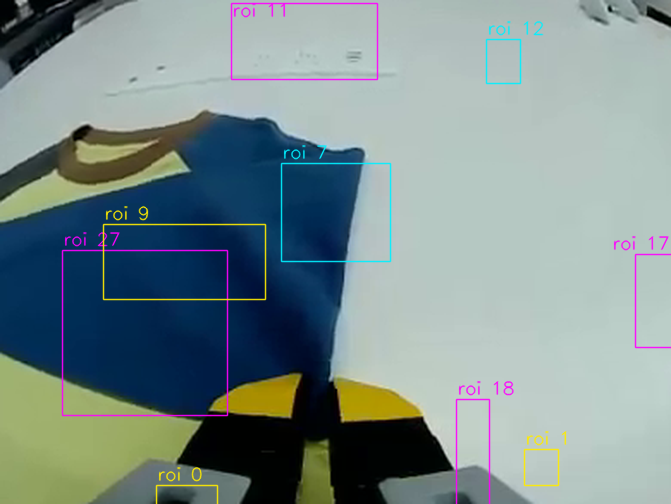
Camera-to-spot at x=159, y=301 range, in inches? 6 inches
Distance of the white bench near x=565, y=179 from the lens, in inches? 7 inches
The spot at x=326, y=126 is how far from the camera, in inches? 9 inches
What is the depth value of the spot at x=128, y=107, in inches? 11 inches
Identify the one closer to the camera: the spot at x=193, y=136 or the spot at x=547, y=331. the spot at x=547, y=331
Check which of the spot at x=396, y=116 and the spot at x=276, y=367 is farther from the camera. the spot at x=396, y=116
